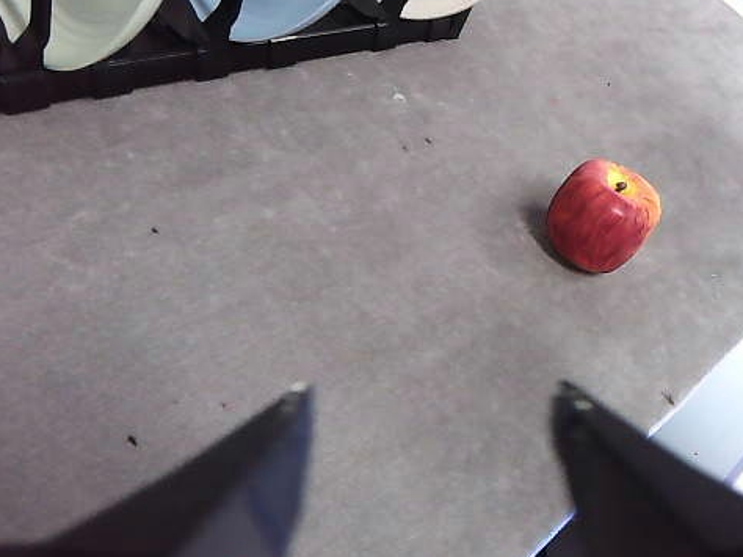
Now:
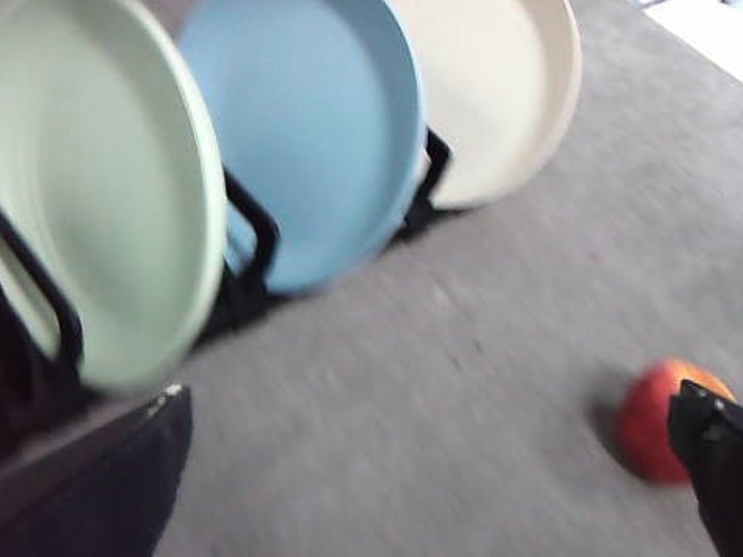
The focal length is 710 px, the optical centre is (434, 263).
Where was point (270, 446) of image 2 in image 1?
[218, 166]
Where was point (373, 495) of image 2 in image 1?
[309, 221]
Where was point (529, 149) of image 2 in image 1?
out of view
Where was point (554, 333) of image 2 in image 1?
[502, 146]
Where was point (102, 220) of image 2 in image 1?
out of view
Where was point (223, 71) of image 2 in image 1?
out of view
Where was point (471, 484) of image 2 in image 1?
[402, 233]
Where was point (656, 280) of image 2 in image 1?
[608, 128]
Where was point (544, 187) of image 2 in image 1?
[515, 38]
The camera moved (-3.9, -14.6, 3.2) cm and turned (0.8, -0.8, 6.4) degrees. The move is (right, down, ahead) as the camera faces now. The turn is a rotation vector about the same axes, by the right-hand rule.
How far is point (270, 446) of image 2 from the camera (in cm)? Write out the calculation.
In image 1: (218, 166)
Lens distortion: small
Corrected for the turn = (218, 166) rotated by (-0.8, 0.8, -6.4) degrees = (220, 200)
Shift in y = 200 - 446 = -246 px
Pixels from centre = 200 - 263 = -63 px
Depth = (focal length * move down - pixels from centre * move ahead) / shift = (710 * (-14.6) - (-63) * 3.2) / (-246) = (-10366 - (-201.6)) / (-246) = -10164.4 / (-246) = 41.3 cm
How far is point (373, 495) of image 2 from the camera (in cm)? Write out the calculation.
In image 1: (309, 221)
Lens distortion: small
Corrected for the turn = (309, 221) rotated by (-0.8, 0.8, -6.4) degrees = (316, 245)
Shift in y = 245 - 495 = -250 px
Pixels from centre = 245 - 263 = -18 px
Depth = (focal length * move down - pixels from centre * move ahead) / shift = (710 * (-14.6) - (-18) * 3.2) / (-250) = (-10366 - (-57.6)) / (-250) = -10308.4 / (-250) = 41.2 cm
